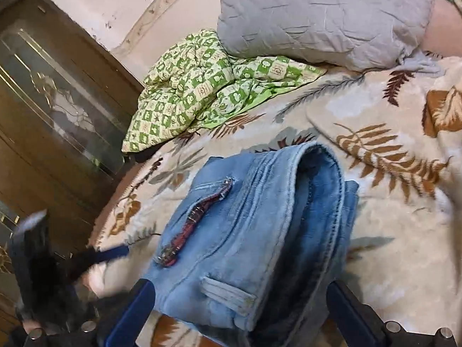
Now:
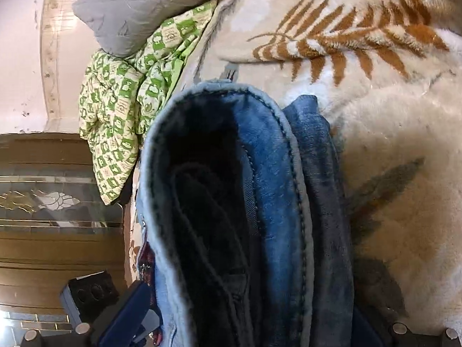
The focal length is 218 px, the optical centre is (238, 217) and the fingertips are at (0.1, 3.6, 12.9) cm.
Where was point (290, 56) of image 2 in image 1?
[357, 155]
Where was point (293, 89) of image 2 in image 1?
[348, 173]
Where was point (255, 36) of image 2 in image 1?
[340, 124]
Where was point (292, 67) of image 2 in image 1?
[353, 161]
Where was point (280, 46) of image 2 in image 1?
[355, 145]
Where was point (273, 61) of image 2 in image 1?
[344, 150]
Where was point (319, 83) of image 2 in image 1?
[363, 180]
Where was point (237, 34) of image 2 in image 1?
[328, 113]
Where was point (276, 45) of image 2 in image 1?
[353, 142]
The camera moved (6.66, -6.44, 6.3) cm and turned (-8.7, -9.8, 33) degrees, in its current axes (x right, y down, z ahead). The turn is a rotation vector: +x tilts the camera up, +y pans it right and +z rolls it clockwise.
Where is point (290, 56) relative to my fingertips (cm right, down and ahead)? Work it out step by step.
Match in image 1: (357, 155)
Lens distortion: too large to triangulate
Depth ≈ 12.4 cm
Right of the camera ≈ 3.8 cm
Down from the camera ≈ -11.9 cm
Offset = (right, down, depth) - fingertips = (3.8, -11.9, 12.4) - (0.1, 3.6, 12.9) = (3.7, -15.5, -0.5) cm
Is that point where the fingertips would close? no
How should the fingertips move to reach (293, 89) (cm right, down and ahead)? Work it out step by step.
Match in image 1: (348, 173)
Lens distortion: too large to triangulate
Depth ≈ 13.0 cm
Right of the camera ≈ 3.9 cm
Down from the camera ≈ -9.0 cm
Offset = (right, down, depth) - fingertips = (3.9, -9.0, 13.0) - (0.1, 3.6, 12.9) = (3.8, -12.6, 0.1) cm
Is that point where the fingertips would close? no
